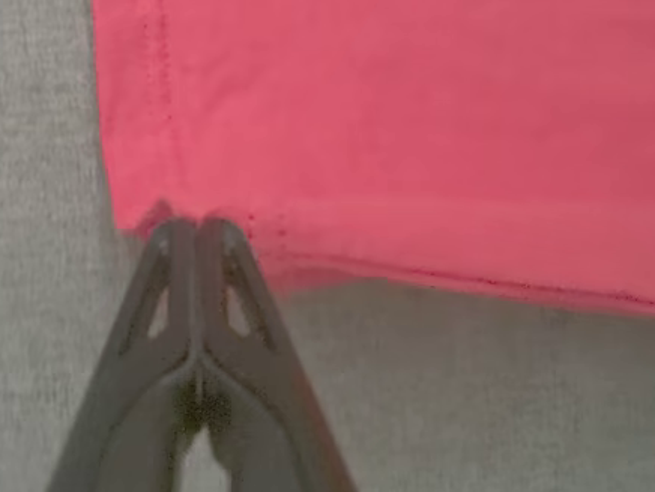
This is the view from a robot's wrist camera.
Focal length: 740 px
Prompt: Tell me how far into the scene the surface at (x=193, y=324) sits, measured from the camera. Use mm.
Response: approximately 86 mm

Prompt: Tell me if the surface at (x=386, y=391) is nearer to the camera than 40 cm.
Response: yes

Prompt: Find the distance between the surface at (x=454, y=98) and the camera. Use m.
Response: approximately 0.189 m

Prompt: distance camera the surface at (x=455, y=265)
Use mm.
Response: approximately 164 mm

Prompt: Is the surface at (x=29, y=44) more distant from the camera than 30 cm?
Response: no

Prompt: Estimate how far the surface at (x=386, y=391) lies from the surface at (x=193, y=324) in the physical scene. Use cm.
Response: approximately 10.0 cm

